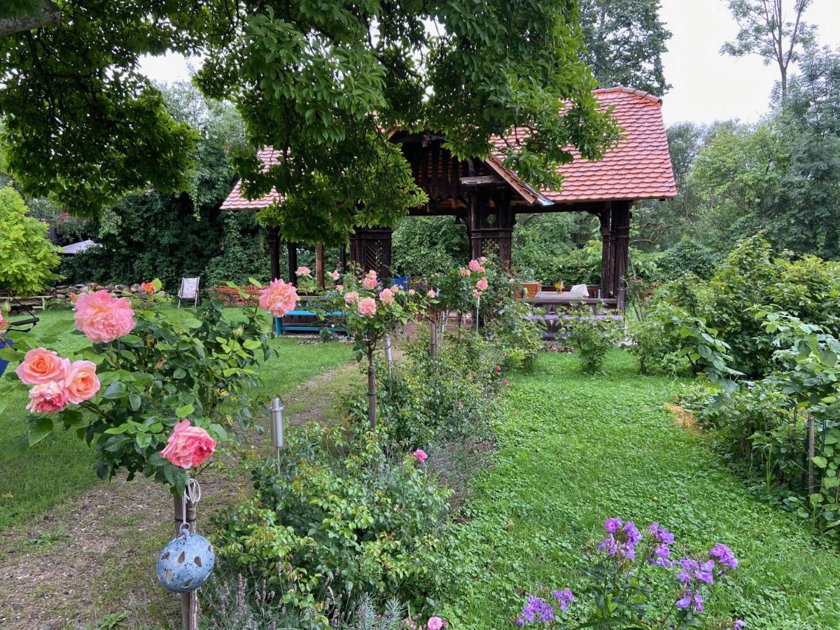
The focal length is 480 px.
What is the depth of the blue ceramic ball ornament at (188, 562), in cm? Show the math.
Endpoints: (205, 538), (166, 588)
Actual size ~ 20.6 cm
Apparent size = sqrt((205 - 166)**2 + (588 - 538)**2) = 63 px
Distance from the camera = focal length * actual size / apparent size = 480 * 20.6 / 63 = 157.0 cm
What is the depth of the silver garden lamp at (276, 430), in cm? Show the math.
Endpoints: (275, 397), (278, 472)
Actual size ~ 38.3 cm
Apparent size = sqrt((278 - 275)**2 + (472 - 397)**2) = 75 px
Distance from the camera = focal length * actual size / apparent size = 480 * 38.3 / 75 = 245.1 cm
